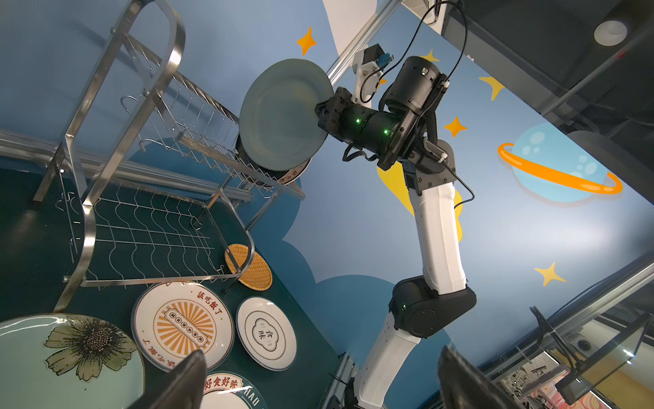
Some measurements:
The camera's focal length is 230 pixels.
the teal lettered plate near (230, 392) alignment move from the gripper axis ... Left: 168 mm, down: 361 mm.
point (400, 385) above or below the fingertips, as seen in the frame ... Below.
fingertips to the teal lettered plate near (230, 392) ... 444 mm.
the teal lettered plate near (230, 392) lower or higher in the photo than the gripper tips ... Lower.
